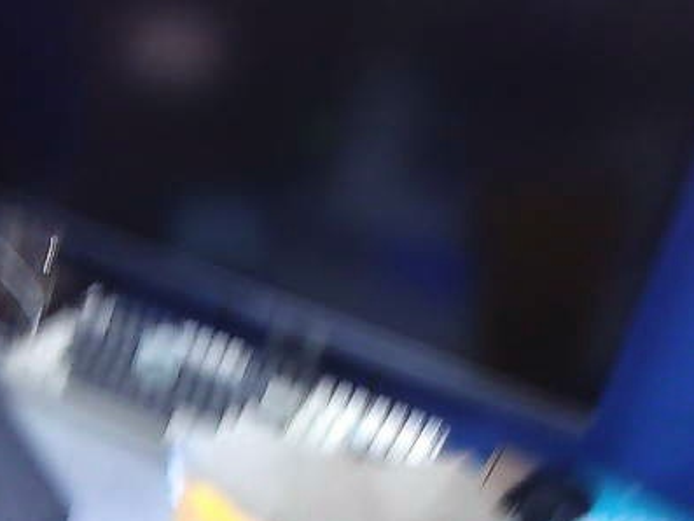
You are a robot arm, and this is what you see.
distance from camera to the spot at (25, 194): 0.79 metres.
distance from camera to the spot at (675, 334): 0.70 metres.
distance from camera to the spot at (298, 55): 0.62 metres.
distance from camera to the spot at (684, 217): 0.66 metres.
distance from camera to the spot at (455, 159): 0.60 metres.
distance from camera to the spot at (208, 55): 0.65 metres.
